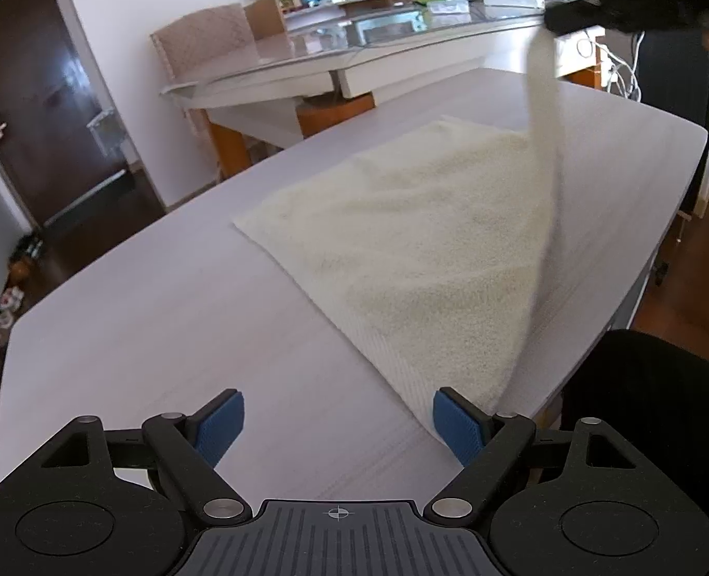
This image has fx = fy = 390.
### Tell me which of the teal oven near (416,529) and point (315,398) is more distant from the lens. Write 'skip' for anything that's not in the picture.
skip

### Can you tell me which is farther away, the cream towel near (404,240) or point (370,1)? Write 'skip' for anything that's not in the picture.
point (370,1)

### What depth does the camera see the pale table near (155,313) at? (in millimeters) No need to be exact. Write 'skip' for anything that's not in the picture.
approx. 268 millimetres

